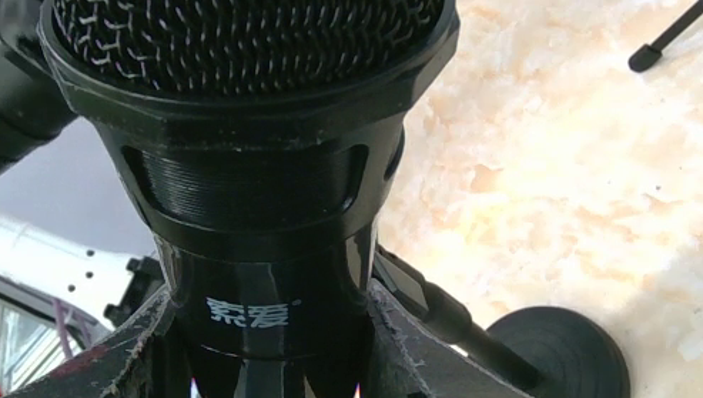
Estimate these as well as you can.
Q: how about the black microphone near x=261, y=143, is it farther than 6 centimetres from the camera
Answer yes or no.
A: yes
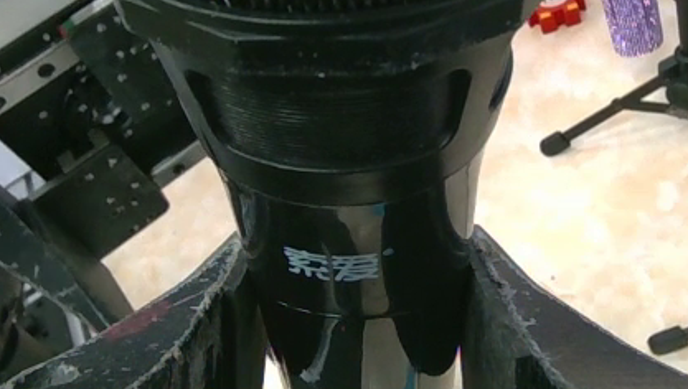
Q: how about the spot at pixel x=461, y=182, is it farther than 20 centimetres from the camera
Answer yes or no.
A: no
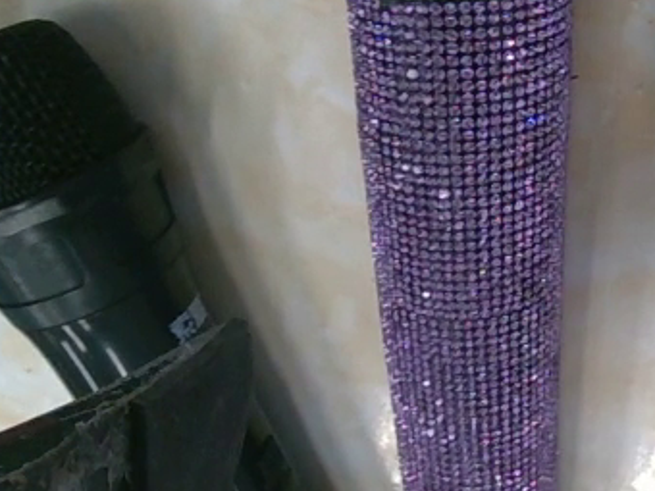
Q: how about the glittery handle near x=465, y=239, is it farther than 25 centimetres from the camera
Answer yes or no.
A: no
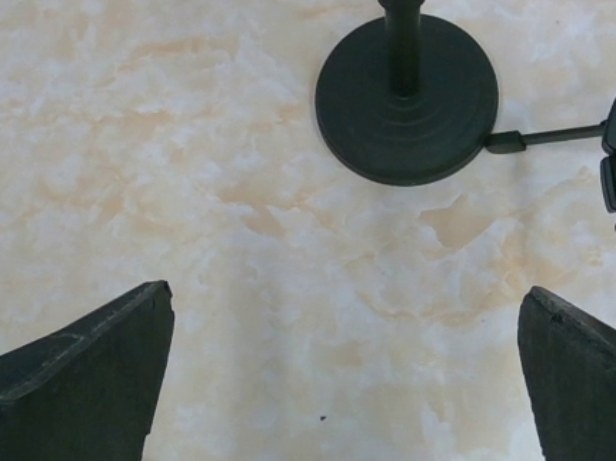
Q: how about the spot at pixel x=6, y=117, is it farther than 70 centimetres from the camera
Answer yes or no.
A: no
